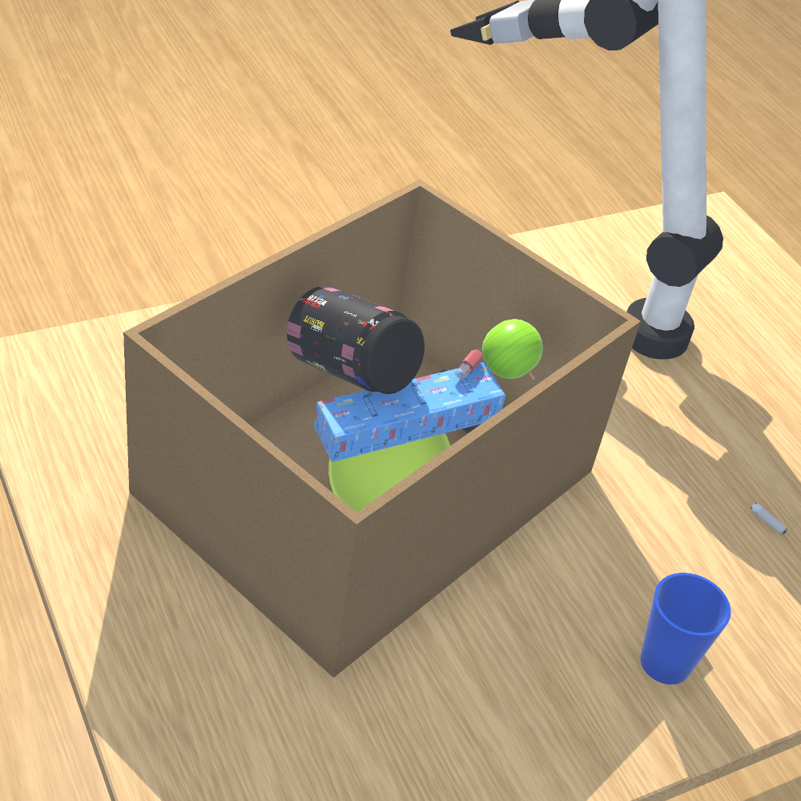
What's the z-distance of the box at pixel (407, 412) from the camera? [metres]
Roughly 1.27 m from the viewpoint.
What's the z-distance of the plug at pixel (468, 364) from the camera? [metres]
Roughly 1.31 m from the viewpoint.
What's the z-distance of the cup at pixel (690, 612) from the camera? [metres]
Roughly 1.24 m from the viewpoint.
